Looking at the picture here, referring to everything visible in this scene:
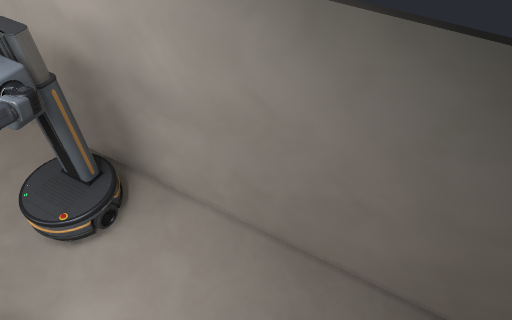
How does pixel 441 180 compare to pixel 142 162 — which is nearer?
pixel 441 180

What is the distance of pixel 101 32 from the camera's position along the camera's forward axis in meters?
1.861

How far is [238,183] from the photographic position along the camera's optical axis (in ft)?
7.157

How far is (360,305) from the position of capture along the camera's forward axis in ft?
6.925

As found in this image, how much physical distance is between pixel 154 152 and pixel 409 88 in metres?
1.709

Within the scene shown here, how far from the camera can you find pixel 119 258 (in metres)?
2.272

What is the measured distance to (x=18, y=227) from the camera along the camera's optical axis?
7.881 feet

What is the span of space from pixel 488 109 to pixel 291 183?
3.249 feet

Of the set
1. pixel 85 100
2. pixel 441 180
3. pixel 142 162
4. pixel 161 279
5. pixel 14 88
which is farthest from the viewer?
pixel 142 162

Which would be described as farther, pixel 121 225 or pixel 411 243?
pixel 121 225

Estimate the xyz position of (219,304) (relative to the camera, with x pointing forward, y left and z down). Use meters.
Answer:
(2.095, 0.212, 0.840)

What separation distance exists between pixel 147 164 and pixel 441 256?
193.5 centimetres

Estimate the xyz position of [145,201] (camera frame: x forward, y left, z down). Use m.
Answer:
(2.566, 0.787, 0.296)

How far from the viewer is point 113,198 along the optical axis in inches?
94.29

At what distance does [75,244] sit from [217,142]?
1.194 meters

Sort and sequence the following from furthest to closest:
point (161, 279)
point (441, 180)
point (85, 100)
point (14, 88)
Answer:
point (85, 100), point (161, 279), point (14, 88), point (441, 180)

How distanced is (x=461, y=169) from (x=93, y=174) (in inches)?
81.31

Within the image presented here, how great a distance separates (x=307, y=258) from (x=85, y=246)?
1.429 meters

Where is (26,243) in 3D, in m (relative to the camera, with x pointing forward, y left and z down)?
(2.326, 1.481, 0.539)

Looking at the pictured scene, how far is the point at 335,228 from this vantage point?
200.5 cm

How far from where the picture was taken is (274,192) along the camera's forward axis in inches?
81.12

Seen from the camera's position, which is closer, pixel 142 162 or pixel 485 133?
pixel 485 133

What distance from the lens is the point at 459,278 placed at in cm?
178.0
